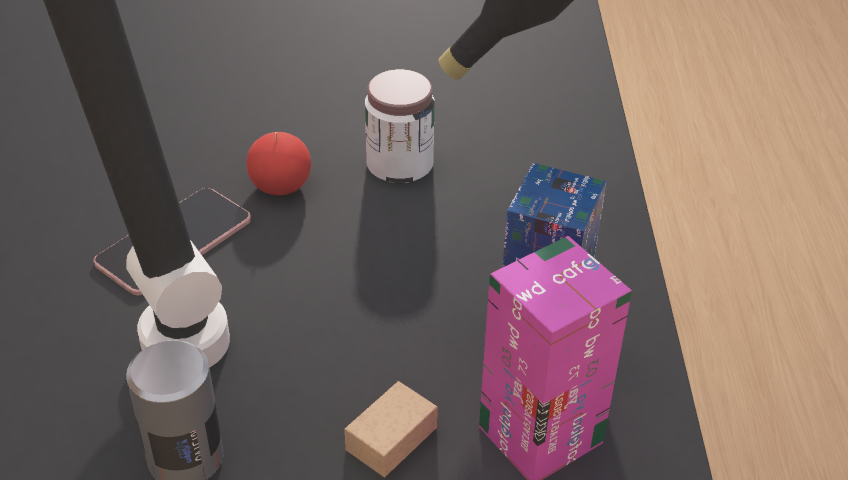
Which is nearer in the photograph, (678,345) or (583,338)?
(583,338)

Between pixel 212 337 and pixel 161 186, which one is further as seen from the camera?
pixel 212 337

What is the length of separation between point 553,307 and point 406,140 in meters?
0.417

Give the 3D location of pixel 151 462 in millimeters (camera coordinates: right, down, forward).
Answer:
(-231, 189, 973)

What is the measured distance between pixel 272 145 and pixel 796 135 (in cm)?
187.3

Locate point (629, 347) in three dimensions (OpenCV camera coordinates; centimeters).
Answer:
(20.0, 10.5, 111.5)

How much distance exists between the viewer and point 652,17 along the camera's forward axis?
3.164m

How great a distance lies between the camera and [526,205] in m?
0.972

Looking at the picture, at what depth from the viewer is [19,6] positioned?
5.134 feet

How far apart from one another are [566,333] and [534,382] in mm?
63

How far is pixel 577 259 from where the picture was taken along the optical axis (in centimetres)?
92.2

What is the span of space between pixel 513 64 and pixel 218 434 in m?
0.695

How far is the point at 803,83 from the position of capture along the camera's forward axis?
9.633 feet

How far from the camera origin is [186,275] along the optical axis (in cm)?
100.7

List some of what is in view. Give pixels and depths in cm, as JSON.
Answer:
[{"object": "jar", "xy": [399, 126], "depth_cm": 123.4}]

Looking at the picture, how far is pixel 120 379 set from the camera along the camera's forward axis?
107.6cm

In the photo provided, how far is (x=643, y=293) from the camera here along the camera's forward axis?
1.170 meters

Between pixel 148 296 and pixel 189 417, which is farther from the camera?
pixel 148 296
